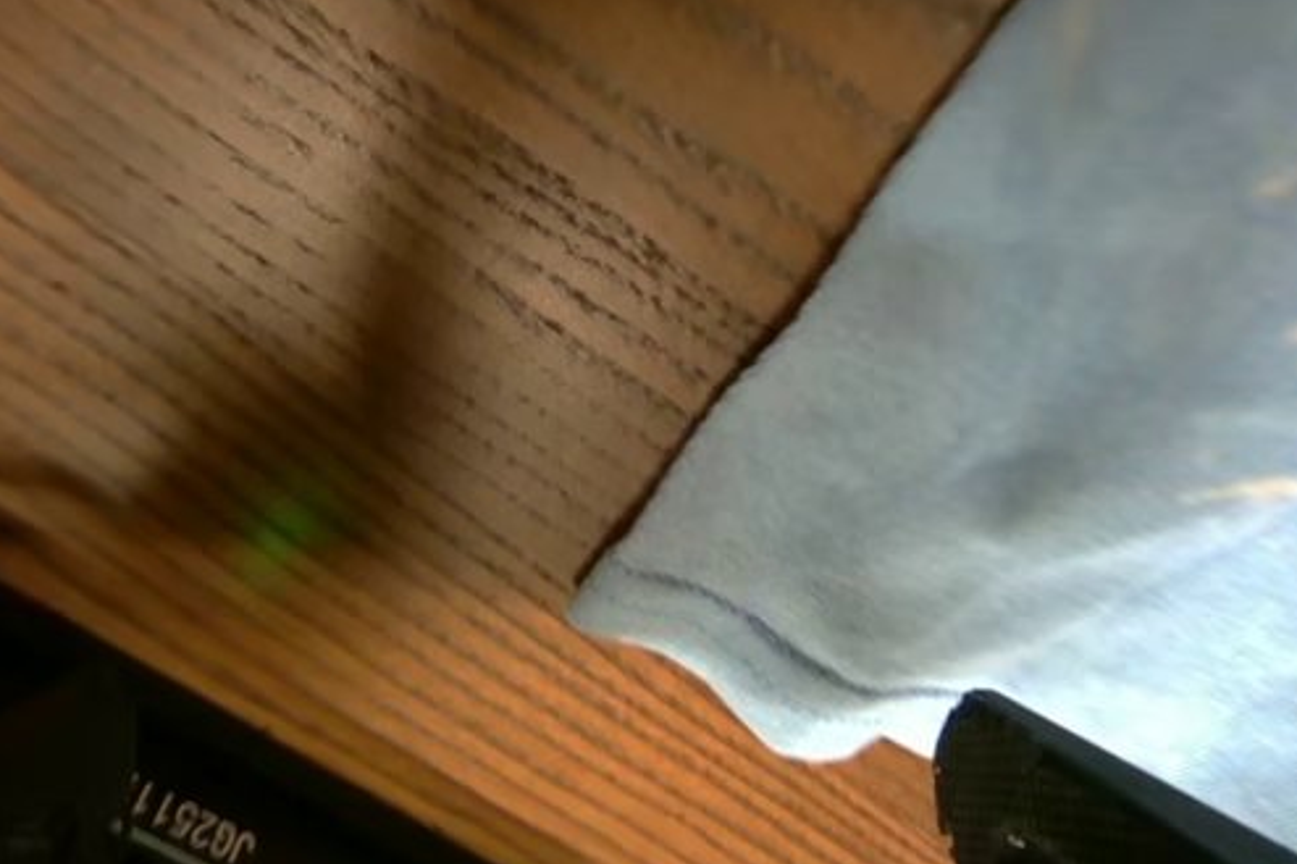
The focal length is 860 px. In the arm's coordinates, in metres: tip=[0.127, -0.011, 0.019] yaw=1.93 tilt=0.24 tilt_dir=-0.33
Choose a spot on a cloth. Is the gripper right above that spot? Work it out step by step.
Cloth: at (1020, 492)
Where the gripper would land: (572, 515)
Offset right in the image ≈ 0.057 m
Offset up in the image ≈ 0.014 m
Image right, in the arm's axes = (cos(yaw), sin(yaw)) = (cos(1.93), sin(1.93)) = (-0.352, 0.936)
Image up, in the arm's axes = (-sin(yaw), cos(yaw)) = (-0.936, -0.352)
Move = offset right × image right + offset up × image up = 0.057 × (-0.352, 0.936) + 0.014 × (-0.936, -0.352) = (-0.033, 0.048) m
New position = tip + move = (0.127, -0.011) + (-0.033, 0.048) = (0.094, 0.037) m
Length of the move = √((-0.033)² + 0.048²) = 0.058 m
Lined up (within 0.02 m)? 0.058 ≥ 0.02, so no
